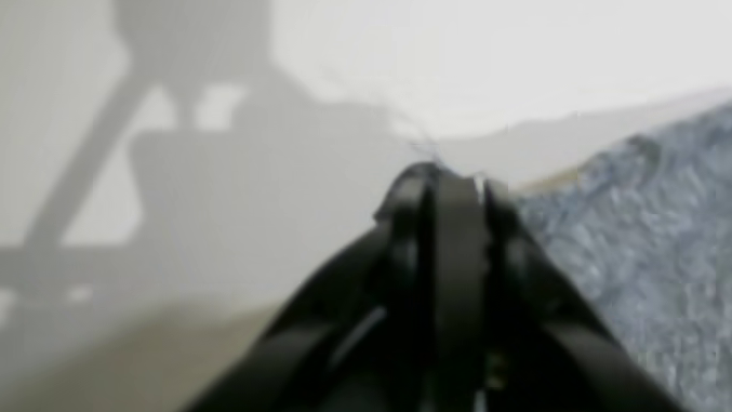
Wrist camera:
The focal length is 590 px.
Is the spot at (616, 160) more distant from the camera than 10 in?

nope

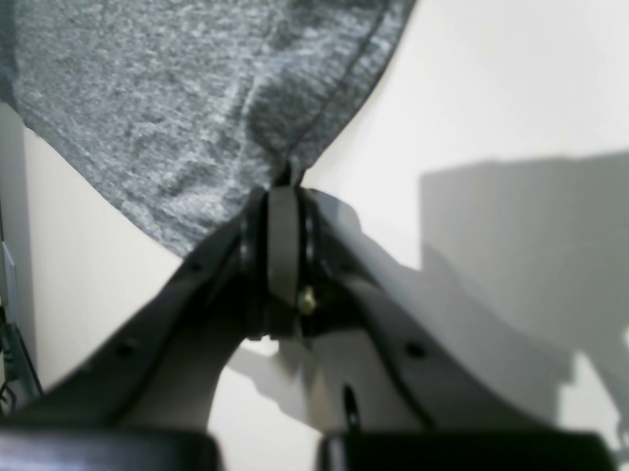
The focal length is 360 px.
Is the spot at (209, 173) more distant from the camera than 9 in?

nope

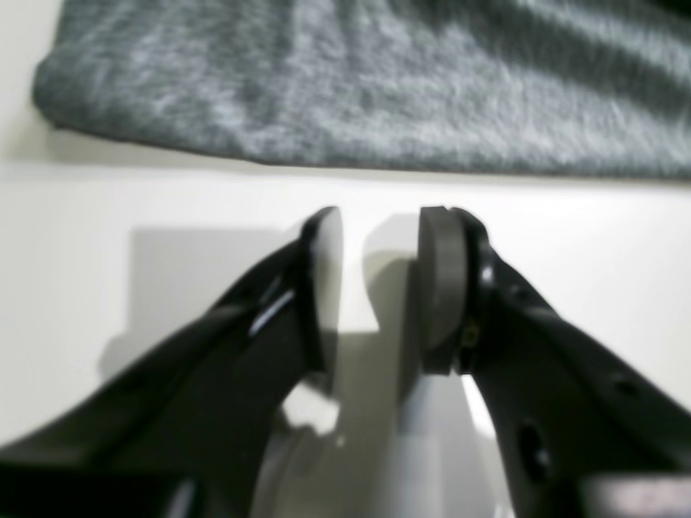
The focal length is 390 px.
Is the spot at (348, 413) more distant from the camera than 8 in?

nope

